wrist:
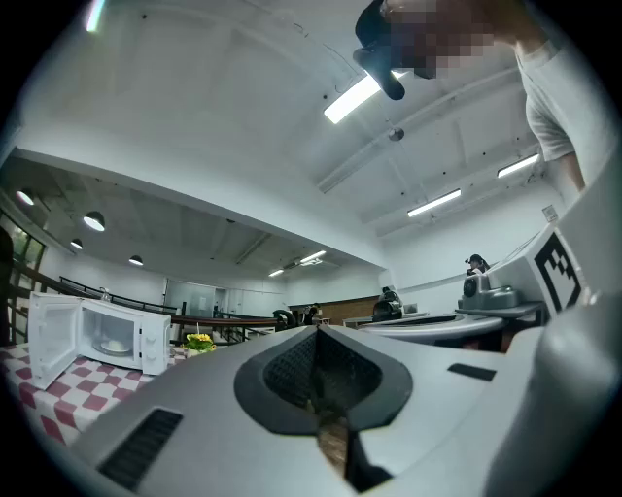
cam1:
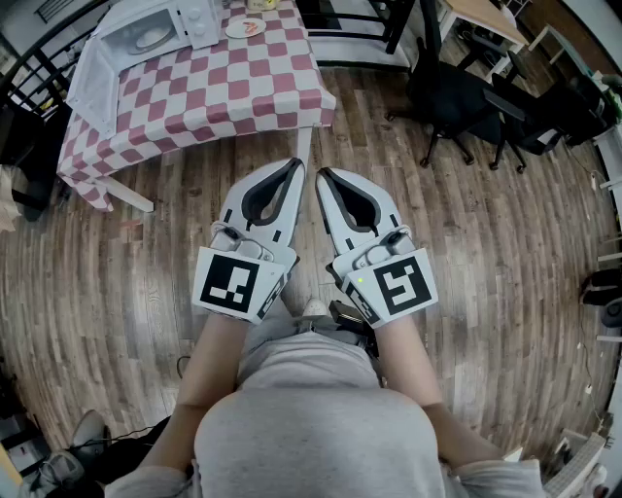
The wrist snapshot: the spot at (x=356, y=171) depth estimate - 2.57 m
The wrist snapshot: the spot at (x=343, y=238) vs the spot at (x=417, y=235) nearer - the spot at (x=343, y=238)
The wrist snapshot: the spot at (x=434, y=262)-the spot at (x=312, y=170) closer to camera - the spot at (x=312, y=170)
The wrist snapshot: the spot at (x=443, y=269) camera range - 2.96 m
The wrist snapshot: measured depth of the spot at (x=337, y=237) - 2.75 m
